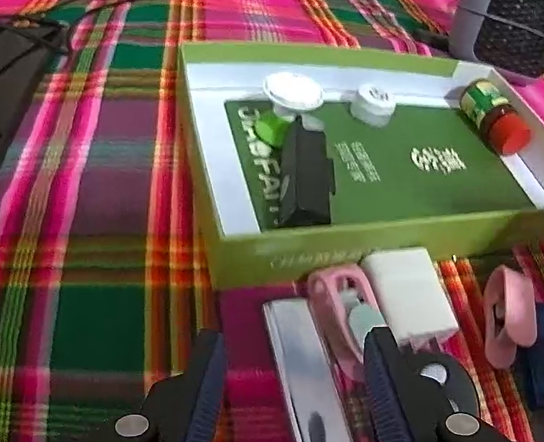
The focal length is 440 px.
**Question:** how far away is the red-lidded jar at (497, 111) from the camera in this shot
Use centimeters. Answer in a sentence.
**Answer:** As far as I can tell, the red-lidded jar at (497, 111) is 27.5 centimeters from the camera.

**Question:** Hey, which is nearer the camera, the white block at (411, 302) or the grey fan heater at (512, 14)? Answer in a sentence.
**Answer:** Of the white block at (411, 302) and the grey fan heater at (512, 14), the camera is closer to the white block.

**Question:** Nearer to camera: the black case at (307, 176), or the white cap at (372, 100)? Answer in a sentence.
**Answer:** Depth-wise, of the black case at (307, 176) and the white cap at (372, 100), the nearer is the black case.

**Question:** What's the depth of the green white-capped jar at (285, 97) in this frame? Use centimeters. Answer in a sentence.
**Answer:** Seen from the camera, the green white-capped jar at (285, 97) lies at a depth of 22.1 centimeters.

